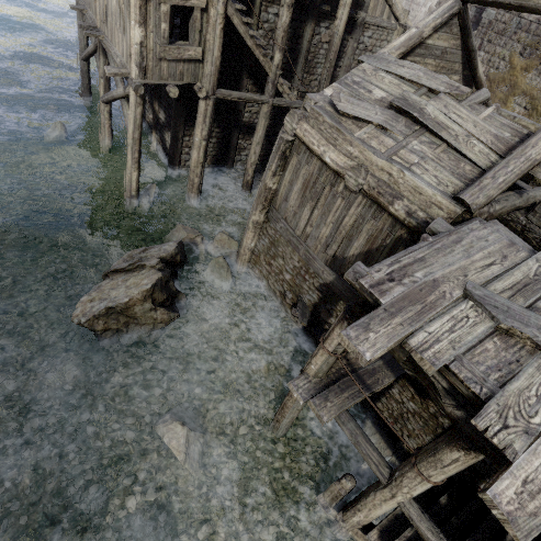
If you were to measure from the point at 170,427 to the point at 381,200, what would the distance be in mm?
6450

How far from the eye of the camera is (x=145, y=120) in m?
18.2

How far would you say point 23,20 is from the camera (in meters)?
26.7

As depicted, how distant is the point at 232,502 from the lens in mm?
7035

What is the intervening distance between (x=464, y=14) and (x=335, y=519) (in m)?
12.8

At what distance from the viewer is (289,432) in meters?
8.25

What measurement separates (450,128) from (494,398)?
5.36 metres

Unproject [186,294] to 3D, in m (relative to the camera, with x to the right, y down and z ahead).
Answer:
(-2.44, 0.72, 10.21)

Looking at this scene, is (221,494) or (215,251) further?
(215,251)

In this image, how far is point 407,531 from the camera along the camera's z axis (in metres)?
5.94

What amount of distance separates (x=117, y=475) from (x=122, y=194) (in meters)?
10.5

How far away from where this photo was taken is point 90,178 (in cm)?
1464

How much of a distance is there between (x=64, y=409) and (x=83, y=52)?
16.4 metres

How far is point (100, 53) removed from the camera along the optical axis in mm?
13980

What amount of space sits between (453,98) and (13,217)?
1337 centimetres

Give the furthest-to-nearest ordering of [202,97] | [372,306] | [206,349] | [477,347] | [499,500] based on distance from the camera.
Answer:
[202,97] → [206,349] → [372,306] → [477,347] → [499,500]

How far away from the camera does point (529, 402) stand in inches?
141

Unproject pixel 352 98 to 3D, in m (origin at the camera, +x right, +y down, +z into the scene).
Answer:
(1.83, -3.80, 7.92)

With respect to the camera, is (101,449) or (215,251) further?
(215,251)

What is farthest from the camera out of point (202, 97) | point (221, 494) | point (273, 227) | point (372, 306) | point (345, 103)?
point (202, 97)

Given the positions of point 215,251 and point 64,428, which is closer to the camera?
point 64,428

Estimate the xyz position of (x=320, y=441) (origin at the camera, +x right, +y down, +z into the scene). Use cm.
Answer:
(121, 411, 820)

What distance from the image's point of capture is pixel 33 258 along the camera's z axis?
10919 millimetres
